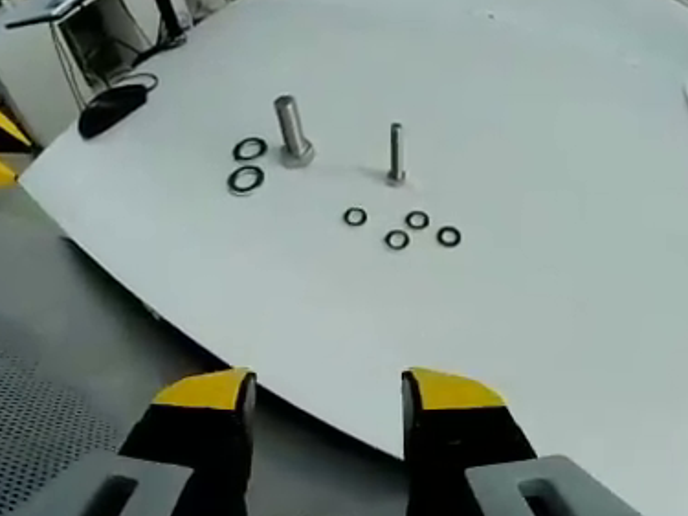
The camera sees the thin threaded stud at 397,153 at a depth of 29.6cm.
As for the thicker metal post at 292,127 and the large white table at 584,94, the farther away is the large white table.
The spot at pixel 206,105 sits 41.5cm from the camera.
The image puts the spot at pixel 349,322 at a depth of 26.3cm.
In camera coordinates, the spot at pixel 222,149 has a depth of 36.7cm.
